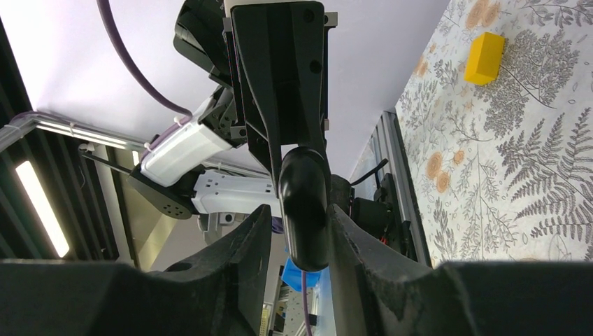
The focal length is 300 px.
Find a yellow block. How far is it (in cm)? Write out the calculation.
Position in the image: (484, 59)
Opposite edges: (479, 84), (490, 33)
Size in the image = √((490 − 479)² + (84 − 33)²) = 52 px
Real size ≈ 5.6 cm
Depth = focal length × real size ÷ size in the image = 300 × 5.6 ÷ 52 = 32.3 cm
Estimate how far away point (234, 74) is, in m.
0.218
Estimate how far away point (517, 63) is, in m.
0.311
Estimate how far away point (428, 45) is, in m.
0.557
